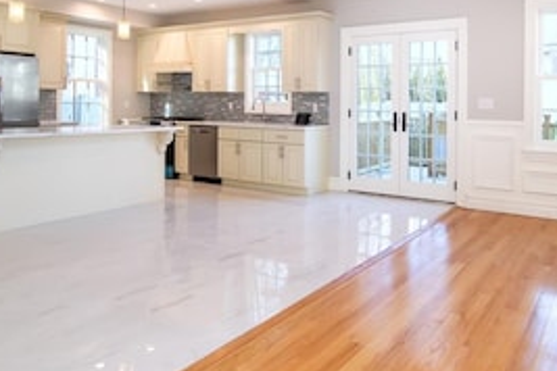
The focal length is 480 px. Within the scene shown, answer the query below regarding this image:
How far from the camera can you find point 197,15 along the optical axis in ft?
25.8

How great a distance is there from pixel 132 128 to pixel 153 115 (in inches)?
125

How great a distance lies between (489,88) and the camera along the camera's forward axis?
17.2 feet

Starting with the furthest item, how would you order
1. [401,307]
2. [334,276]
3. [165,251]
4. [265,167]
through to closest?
[265,167] > [165,251] > [334,276] > [401,307]

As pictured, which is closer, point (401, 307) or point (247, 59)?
point (401, 307)

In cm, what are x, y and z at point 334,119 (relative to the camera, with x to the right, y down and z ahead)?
(83, -96, 657)

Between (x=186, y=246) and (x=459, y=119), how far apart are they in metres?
3.45

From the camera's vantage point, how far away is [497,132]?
5240mm

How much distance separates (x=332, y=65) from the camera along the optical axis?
648 cm

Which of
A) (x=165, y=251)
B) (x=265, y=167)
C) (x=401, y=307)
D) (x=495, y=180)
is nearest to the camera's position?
(x=401, y=307)

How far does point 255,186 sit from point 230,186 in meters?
0.41

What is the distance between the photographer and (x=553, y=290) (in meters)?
3.14

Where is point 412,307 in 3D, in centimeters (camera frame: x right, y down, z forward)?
(84, 72, 297)

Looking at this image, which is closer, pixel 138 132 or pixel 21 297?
pixel 21 297

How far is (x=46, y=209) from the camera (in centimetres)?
510

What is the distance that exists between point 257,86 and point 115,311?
4902 millimetres

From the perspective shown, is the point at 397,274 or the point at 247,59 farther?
the point at 247,59

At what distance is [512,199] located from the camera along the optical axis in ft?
17.2

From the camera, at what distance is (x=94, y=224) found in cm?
506

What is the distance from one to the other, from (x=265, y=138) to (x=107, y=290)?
146 inches

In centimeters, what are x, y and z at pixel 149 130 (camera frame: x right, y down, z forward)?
(-146, -71, 581)

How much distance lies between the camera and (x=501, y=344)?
2.49 metres

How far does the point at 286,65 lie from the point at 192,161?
215 centimetres
